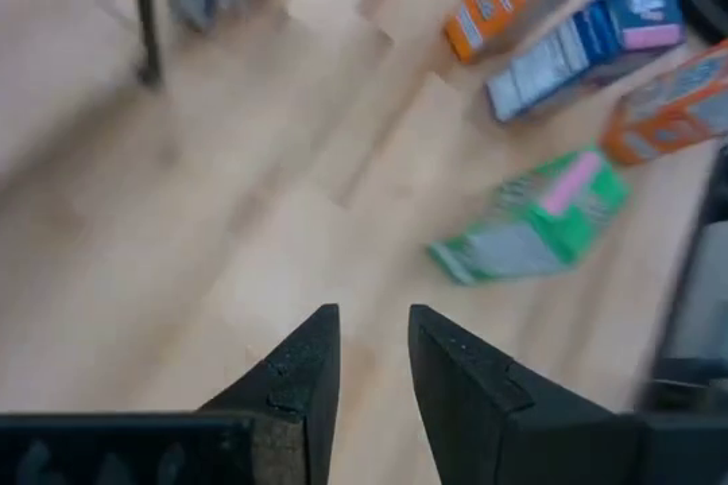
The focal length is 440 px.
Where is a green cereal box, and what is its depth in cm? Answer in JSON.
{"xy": [552, 209], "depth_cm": 24.2}
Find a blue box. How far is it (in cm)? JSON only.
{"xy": [620, 33], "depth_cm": 28.6}
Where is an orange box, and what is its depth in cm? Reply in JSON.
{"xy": [699, 101], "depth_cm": 34.9}
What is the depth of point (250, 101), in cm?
32.7
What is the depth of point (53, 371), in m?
0.262
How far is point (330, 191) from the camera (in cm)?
33.5
